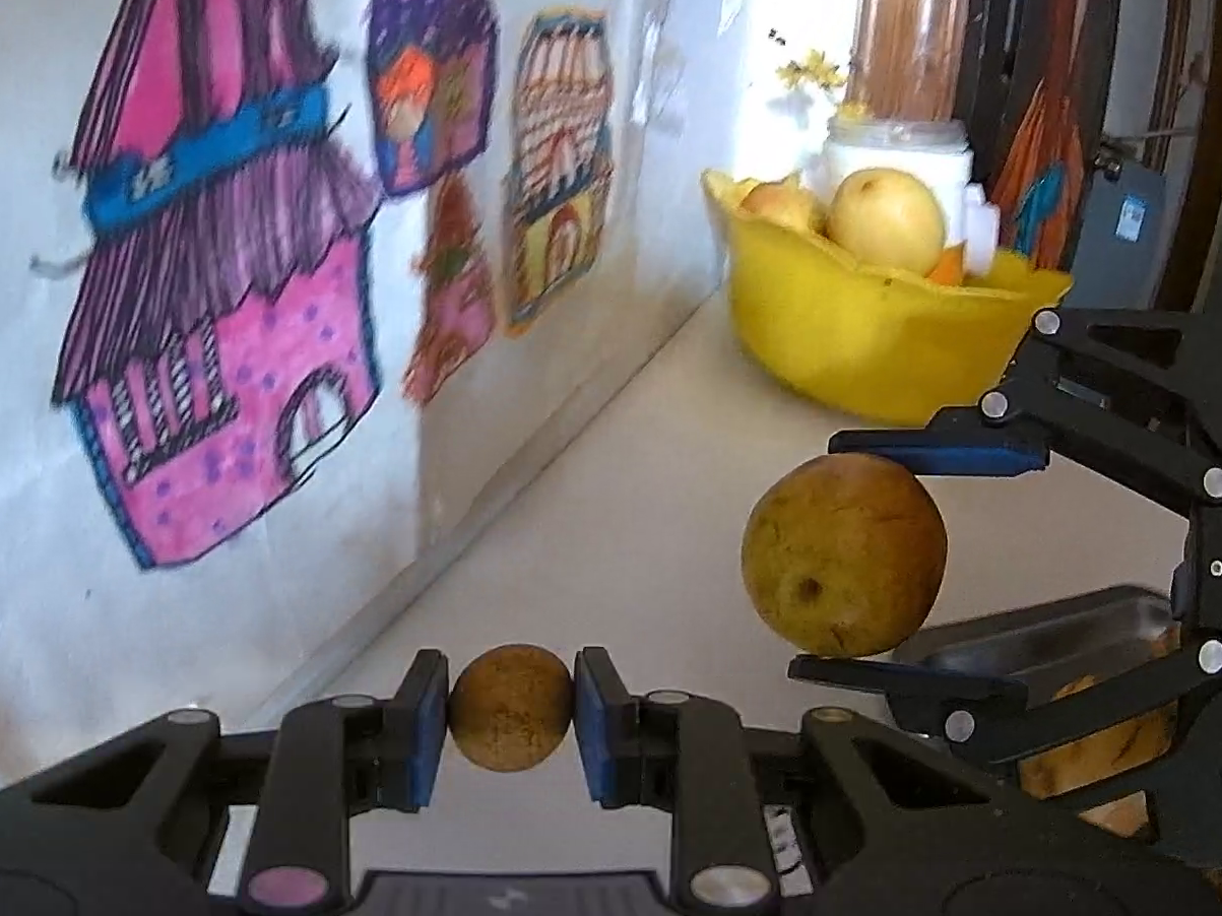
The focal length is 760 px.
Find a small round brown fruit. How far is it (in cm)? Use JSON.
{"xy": [515, 692], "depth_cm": 14.1}
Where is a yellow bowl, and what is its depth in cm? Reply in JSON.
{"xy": [877, 342], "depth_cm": 32.8}
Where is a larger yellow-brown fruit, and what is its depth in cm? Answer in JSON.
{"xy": [843, 559], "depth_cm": 15.3}
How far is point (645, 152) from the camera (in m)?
0.32
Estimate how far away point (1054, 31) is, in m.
0.63
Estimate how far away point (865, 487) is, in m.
0.16
